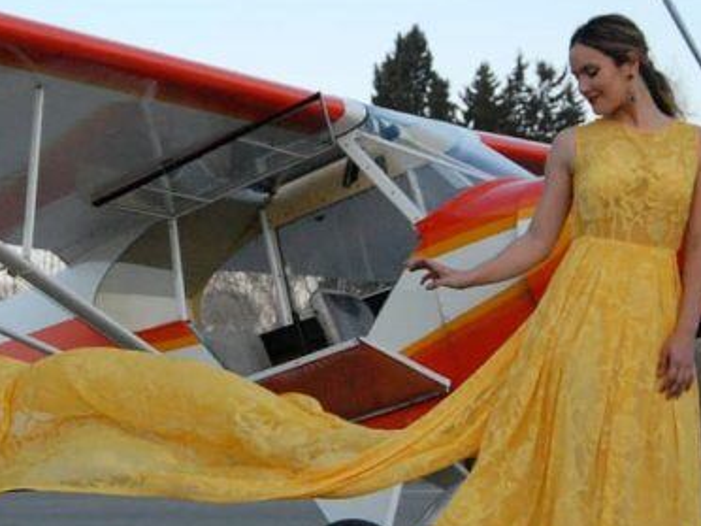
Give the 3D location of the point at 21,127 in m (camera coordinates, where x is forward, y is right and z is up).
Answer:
(7.93, -1.78, 0.74)

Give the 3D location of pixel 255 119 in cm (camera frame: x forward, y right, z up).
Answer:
(782, -50, 76)

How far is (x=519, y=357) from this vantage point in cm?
443

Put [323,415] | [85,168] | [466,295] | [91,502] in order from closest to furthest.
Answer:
1. [323,415]
2. [466,295]
3. [85,168]
4. [91,502]

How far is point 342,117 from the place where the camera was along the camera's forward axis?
7.59 metres

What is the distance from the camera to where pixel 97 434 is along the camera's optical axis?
16.8 feet

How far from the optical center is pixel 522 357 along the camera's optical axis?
14.4ft

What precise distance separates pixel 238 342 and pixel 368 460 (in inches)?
135

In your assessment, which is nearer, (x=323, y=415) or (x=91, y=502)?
(x=323, y=415)

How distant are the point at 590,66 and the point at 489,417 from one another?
3.53ft

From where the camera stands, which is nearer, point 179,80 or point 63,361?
point 63,361

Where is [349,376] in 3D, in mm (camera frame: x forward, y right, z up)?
(6972, -6, -528)

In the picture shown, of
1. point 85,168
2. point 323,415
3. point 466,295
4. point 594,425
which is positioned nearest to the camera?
point 594,425

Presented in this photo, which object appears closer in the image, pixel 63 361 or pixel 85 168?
pixel 63 361

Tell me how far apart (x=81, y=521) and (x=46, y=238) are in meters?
8.57

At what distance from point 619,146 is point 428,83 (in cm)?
4396

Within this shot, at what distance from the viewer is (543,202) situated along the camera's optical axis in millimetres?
4606

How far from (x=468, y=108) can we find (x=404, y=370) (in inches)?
1583

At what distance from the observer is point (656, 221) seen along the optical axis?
14.4 ft

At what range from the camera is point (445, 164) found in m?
7.43

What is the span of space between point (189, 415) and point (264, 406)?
0.85 feet

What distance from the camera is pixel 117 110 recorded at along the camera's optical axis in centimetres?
777

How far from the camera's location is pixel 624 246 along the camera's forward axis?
14.4 feet
